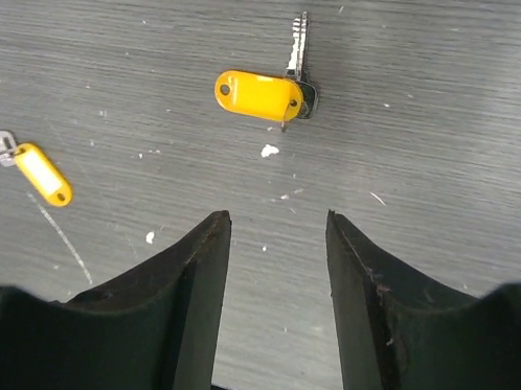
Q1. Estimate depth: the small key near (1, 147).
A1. approximately 277 millimeters

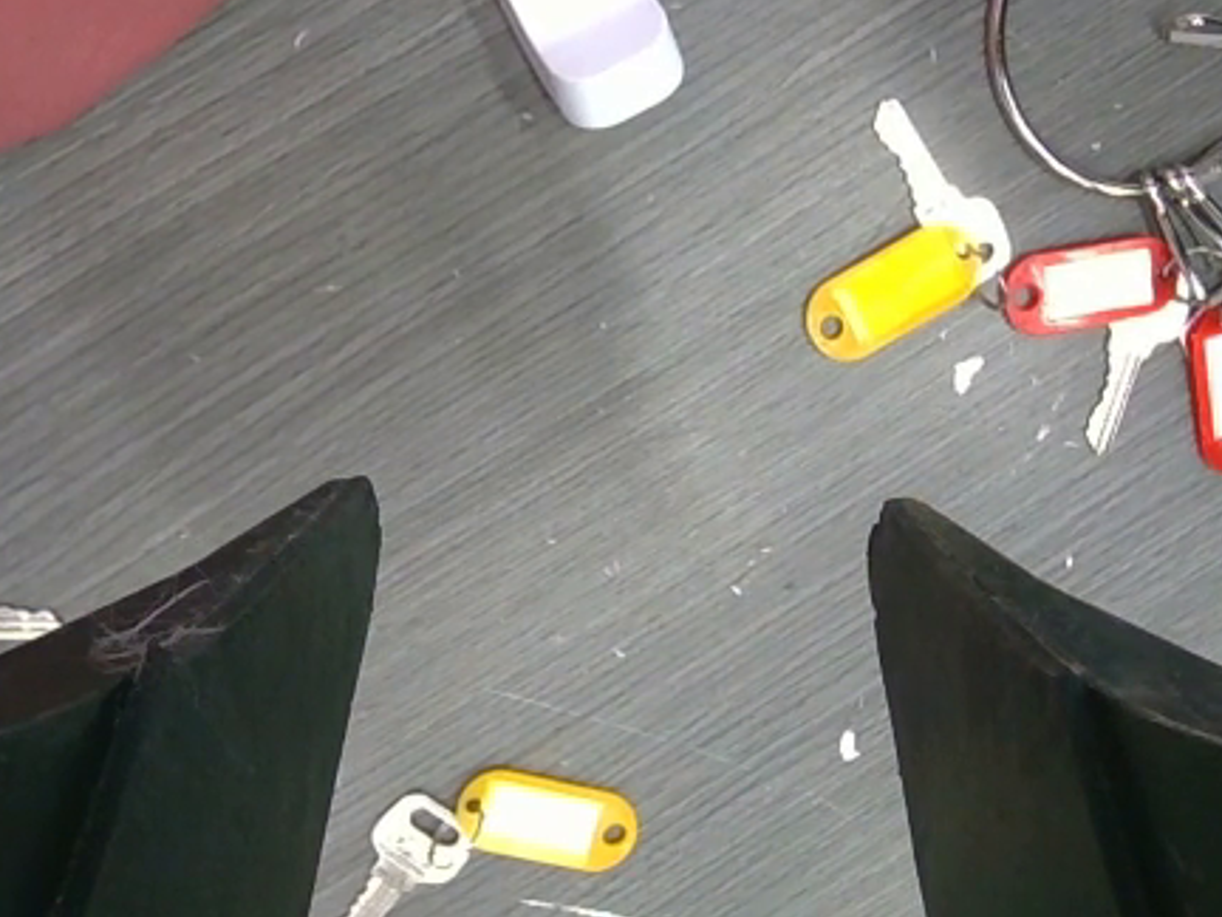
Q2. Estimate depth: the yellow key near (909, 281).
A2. approximately 279 millimeters

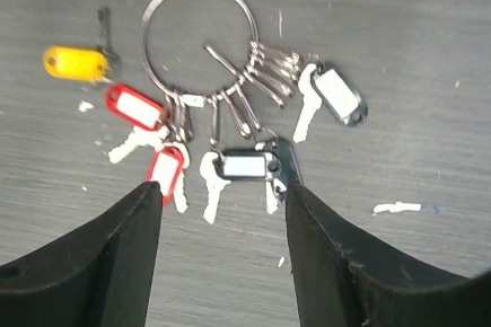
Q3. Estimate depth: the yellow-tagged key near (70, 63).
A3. approximately 318 millimeters

